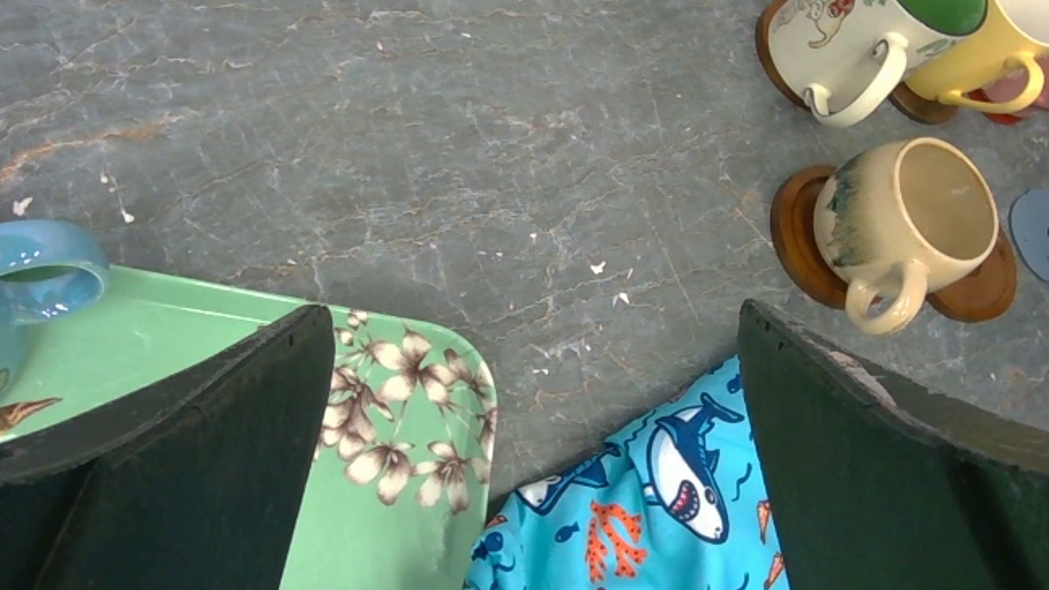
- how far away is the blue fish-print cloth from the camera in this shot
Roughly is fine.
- 15 inches
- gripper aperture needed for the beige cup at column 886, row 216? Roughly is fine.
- 4 inches
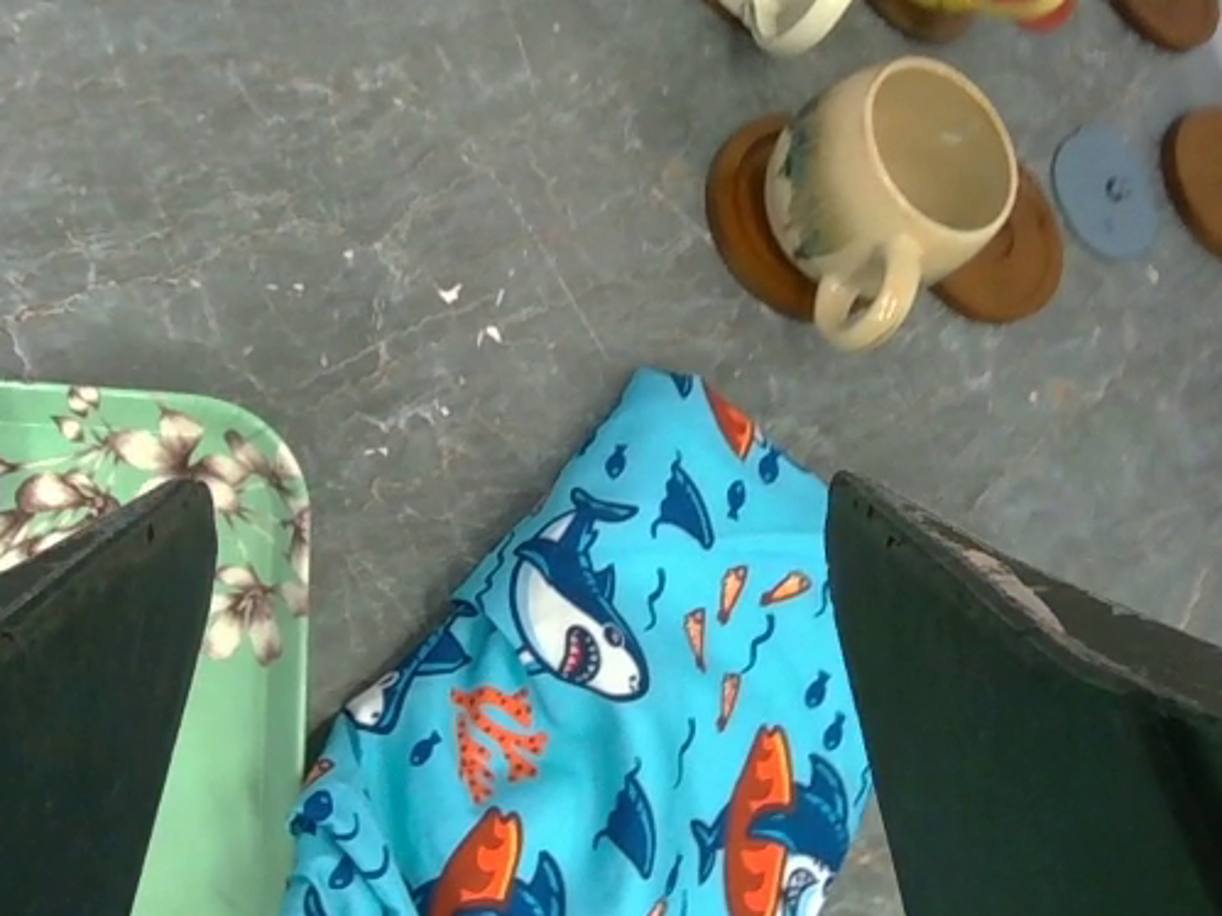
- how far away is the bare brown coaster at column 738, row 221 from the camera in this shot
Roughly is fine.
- 20 inches
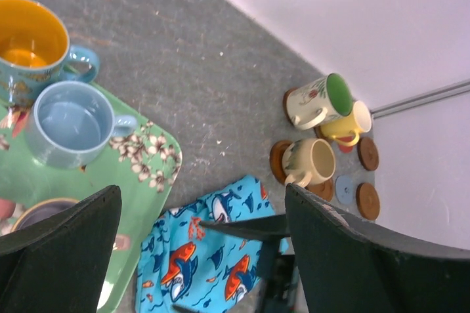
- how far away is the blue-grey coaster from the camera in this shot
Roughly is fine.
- 31 inches
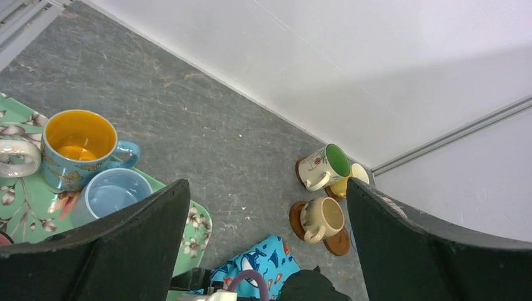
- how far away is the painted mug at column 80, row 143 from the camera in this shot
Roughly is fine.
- 17 inches
